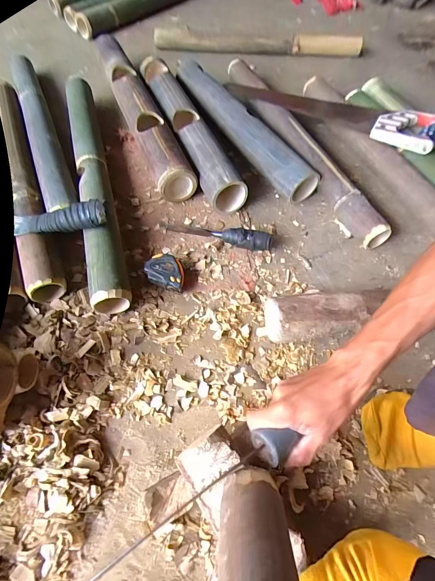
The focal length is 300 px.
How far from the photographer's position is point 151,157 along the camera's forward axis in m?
0.606

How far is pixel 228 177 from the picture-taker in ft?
1.843

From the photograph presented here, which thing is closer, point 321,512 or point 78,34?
point 321,512

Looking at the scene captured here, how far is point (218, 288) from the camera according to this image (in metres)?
0.538

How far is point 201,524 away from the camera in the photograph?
1.252 feet

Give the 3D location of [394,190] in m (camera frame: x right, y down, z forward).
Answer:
(0.363, -0.204, 0.623)

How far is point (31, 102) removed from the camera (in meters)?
0.710

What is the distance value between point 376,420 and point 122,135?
0.788 metres

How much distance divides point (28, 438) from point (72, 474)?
81 mm

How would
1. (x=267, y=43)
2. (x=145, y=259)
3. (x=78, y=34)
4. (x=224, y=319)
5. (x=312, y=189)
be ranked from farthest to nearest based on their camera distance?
(x=78, y=34), (x=267, y=43), (x=312, y=189), (x=145, y=259), (x=224, y=319)

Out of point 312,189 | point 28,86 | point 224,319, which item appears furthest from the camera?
point 28,86

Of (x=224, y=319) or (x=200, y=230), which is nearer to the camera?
(x=224, y=319)

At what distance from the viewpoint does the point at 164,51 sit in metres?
1.009

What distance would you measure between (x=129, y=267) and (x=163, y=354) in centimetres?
17.3

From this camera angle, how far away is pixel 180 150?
1.994 feet

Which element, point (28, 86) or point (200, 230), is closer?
point (200, 230)

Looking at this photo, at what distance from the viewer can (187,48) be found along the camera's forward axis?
1006 millimetres

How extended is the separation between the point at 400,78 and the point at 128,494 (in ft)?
3.853

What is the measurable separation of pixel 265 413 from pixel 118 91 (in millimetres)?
802

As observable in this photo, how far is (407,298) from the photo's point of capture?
1.031 ft

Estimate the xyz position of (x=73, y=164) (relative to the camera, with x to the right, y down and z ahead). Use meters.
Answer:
(-0.306, -0.268, 0.643)

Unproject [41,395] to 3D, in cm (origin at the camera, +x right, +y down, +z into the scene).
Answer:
(-25.5, 15.2, 43.9)

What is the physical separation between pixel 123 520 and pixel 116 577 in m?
0.054
